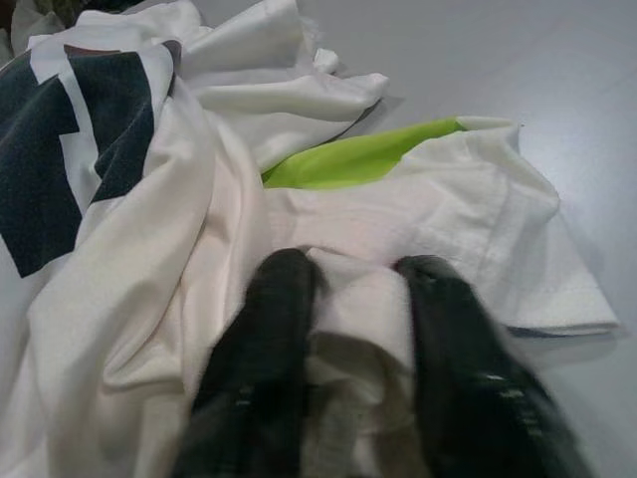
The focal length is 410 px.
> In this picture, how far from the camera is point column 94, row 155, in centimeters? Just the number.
11.8
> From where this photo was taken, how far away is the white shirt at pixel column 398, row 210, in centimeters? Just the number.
11.2
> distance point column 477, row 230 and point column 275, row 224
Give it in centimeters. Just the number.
5.9
